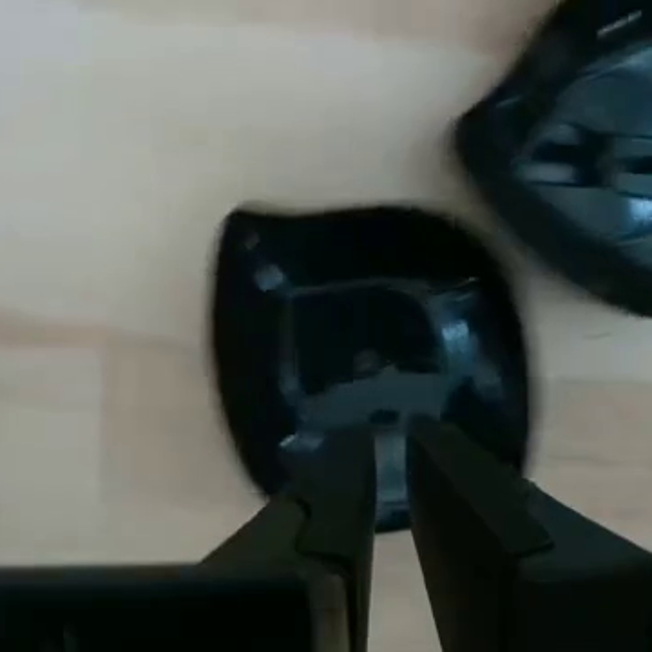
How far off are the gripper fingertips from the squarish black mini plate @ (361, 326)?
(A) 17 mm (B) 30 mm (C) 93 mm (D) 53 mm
(D) 53 mm
